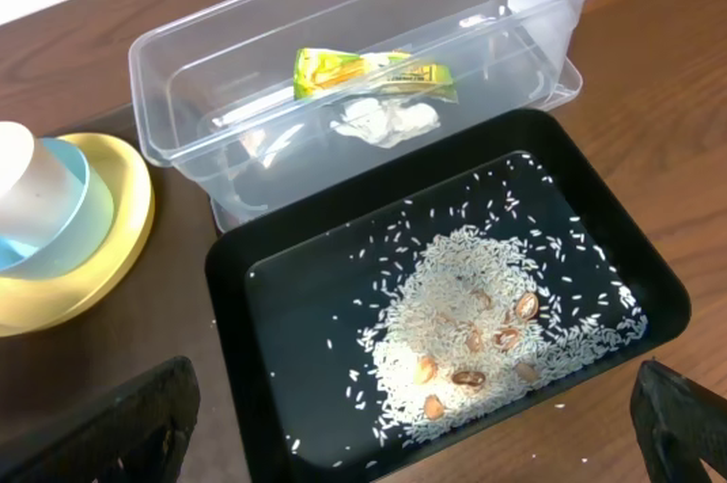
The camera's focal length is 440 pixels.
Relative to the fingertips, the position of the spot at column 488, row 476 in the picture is lower.
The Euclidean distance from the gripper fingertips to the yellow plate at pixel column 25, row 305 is 38.5 centimetres.
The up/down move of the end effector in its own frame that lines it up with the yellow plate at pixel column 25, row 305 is 11.8 centimetres down.
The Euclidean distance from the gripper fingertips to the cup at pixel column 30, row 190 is 32.9 centimetres.
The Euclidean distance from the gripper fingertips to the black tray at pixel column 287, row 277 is 25.0 centimetres.
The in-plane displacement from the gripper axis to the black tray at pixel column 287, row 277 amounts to 9.2 centimetres left and 9.3 centimetres down.
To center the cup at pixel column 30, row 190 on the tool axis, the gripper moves 25.6 centimetres left and 2.3 centimetres down.
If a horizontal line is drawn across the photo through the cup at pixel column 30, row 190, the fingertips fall below it.
